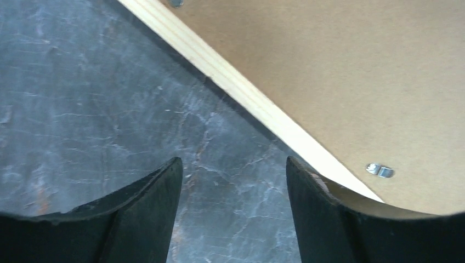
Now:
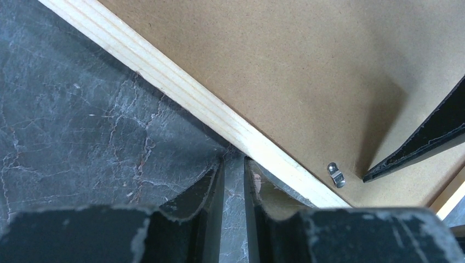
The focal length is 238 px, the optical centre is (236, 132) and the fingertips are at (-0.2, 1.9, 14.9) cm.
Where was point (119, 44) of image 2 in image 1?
[199, 56]
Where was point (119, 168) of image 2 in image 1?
[183, 154]
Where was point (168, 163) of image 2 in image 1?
[220, 153]
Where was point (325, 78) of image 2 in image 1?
[367, 85]
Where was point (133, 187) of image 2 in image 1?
[191, 170]
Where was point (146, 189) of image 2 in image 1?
[201, 173]
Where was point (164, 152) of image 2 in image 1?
[218, 144]
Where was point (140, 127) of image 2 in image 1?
[201, 123]
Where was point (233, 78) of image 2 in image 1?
[284, 84]
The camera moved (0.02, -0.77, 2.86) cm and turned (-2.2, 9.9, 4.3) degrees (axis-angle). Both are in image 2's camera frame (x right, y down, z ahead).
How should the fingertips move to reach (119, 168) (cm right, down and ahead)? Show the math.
In image 1: (183, 154)
Lens distortion: small
Corrected for the turn = (183, 154) rotated by (2.2, -9.9, -4.3) degrees = (140, 151)
Parallax in x = 140 − 119 = 21 px
Pixels from centre = 140 − 236 = -96 px
Depth = (focal length × move right − pixels from centre × move ahead) / parallax = (238 × 0.02 − (-96) × 2.86) / 21 = (4.76 − (-274.56)) / 21 = 279.32 / 21 = 13.3 cm
Right of the camera = (x − centre x) × depth / focal length = (119 − 236) × 13.3 / 238 = -6.5 cm
Down from the camera = (y − centre y) × depth / focal length = (168 − 132) × 13.3 / 238 = 2.0 cm
From the fingertips = (right, down, depth) − fingertips = (-6.5, 2.0, 13.3) − (-0.2, 1.9, 14.9) = (-6.3, 0.1, -1.6) cm
Between the fingers? no
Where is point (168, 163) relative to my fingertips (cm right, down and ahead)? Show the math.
In image 1: (220, 153)
Lens distortion: small
Corrected for the turn = (220, 153) rotated by (2.2, -9.9, -4.3) degrees = (179, 147)
Parallax in y = 147 − 163 = -16 px
Pixels from centre = 147 − 132 = 15 px
Depth = (focal length × move down − pixels from centre × move ahead) / parallax = (238 × (-0.77) − 15 × 2.86) / (-16) = (-183.26 − 42.9) / (-16) = -226.16 / (-16) = 14.1 cm
Right of the camera = (x − centre x) × depth / focal length = (168 − 236) × 14.1 / 238 = -4.0 cm
Down from the camera = (y − centre y) × depth / focal length = (163 − 132) × 14.1 / 238 = 1.8 cm
From the fingertips = (right, down, depth) − fingertips = (-4.0, 1.8, 14.1) − (-0.2, 1.9, 14.9) = (-3.8, -0.1, -0.8) cm
Between the fingers? maybe
